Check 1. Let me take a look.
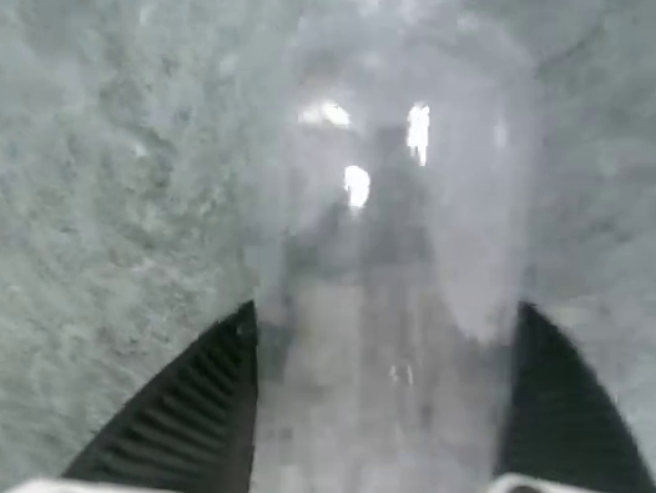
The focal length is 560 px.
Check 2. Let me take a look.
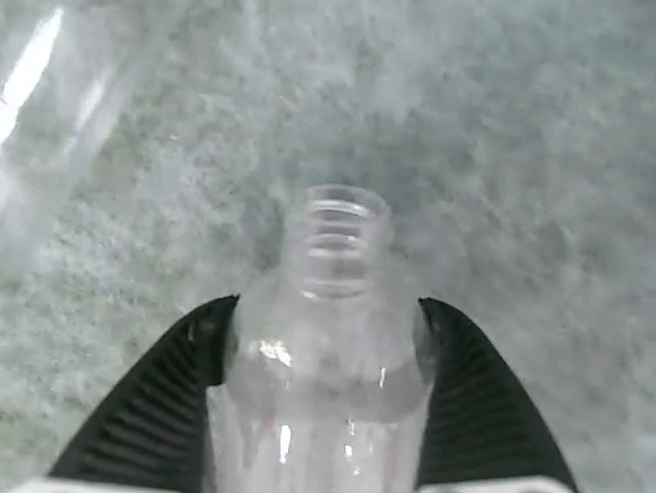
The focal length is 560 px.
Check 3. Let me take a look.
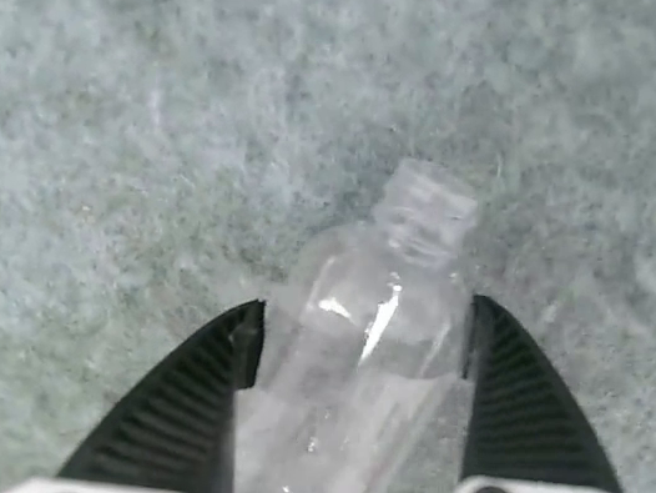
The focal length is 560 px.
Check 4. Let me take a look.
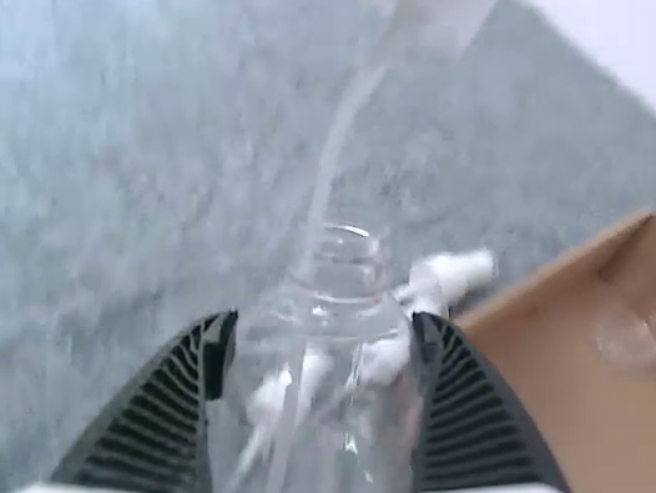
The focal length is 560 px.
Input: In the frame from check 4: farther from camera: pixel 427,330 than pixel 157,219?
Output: no
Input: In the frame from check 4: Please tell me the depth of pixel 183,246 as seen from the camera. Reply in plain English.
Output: The distance between the lens and pixel 183,246 is 27.0 cm.
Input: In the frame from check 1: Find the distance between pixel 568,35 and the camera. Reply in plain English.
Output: Measured from the camera, pixel 568,35 is 10.0 cm away.
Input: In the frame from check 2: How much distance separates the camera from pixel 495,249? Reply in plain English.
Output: The image puts pixel 495,249 at a depth of 12.9 cm.
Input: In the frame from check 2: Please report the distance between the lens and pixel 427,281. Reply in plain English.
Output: Along the camera's viewing axis, pixel 427,281 is 13.4 cm out.
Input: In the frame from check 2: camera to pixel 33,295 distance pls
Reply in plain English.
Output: The depth of pixel 33,295 is 14.7 cm.
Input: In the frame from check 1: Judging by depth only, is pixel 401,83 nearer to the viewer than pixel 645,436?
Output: yes
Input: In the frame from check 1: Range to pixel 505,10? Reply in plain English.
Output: Pixel 505,10 sits 9.9 cm from the camera.
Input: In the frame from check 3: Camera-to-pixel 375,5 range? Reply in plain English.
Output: The camera depth at pixel 375,5 is 11.5 cm.
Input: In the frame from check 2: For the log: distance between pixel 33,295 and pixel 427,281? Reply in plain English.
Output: In the real scene, pixel 33,295 and pixel 427,281 are separated by 9.9 cm, point to point.
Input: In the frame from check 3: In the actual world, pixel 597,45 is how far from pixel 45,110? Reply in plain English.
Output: Measured point to point, pixel 597,45 and pixel 45,110 are 12.1 cm apart.
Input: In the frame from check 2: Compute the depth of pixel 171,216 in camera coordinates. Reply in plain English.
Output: Pixel 171,216 sits 13.2 cm from the camera.
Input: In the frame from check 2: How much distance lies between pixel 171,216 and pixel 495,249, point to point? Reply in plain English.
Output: Pixel 171,216 and pixel 495,249 sit about 7.6 cm from each other.
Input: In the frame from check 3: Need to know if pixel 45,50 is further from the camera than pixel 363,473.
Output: no
